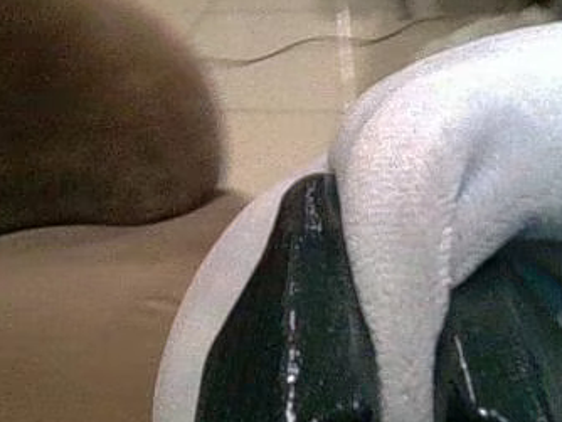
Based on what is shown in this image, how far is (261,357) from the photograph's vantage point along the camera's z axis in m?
0.062

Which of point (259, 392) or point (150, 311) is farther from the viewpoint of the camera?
point (150, 311)

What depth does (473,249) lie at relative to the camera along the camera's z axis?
0.224 feet

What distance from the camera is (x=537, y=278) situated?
0.086m

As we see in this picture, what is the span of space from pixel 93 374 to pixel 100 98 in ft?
0.854

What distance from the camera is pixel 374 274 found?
0.066 metres

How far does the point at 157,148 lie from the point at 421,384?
652mm

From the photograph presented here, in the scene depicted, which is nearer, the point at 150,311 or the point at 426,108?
the point at 426,108

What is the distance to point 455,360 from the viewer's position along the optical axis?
6.3cm

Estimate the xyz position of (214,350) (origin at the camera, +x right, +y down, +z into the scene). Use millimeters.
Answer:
(-6, 13, 66)

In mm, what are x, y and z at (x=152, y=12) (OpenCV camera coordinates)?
(-129, -200, 684)

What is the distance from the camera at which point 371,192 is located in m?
0.069

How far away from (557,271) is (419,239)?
28 millimetres

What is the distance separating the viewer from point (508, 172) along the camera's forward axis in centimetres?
7.0

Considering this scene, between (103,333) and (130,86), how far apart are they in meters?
0.234

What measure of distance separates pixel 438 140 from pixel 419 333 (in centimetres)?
1.9

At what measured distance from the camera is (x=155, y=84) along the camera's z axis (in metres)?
0.678

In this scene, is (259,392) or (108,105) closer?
(259,392)

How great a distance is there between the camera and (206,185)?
2.484ft

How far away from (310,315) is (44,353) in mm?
588

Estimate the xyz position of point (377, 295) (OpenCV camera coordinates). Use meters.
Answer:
(0.009, 0.008, 0.066)
